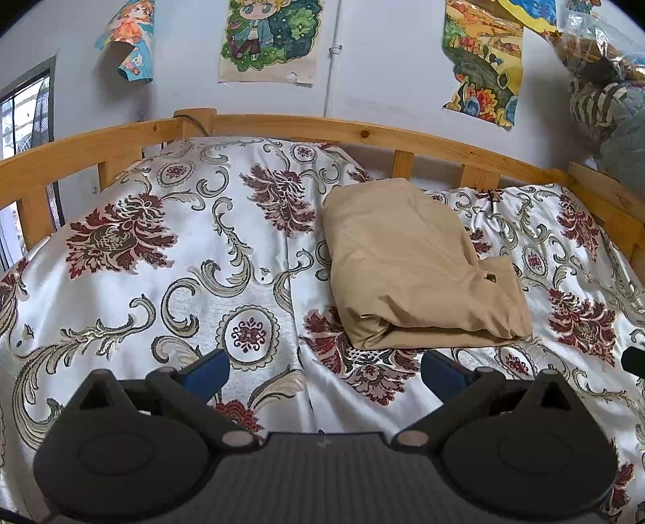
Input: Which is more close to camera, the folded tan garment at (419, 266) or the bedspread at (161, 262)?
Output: the bedspread
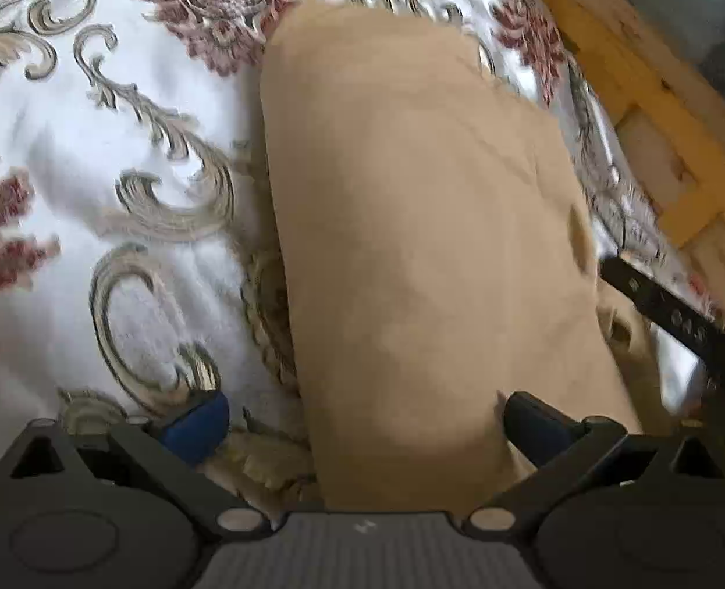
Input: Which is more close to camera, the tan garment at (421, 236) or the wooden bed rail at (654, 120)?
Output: the tan garment
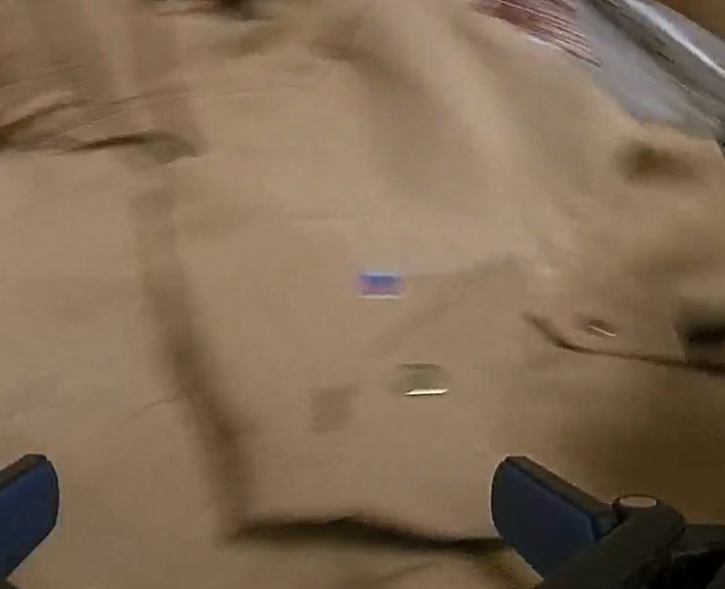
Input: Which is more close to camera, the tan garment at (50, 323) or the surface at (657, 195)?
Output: the tan garment at (50, 323)
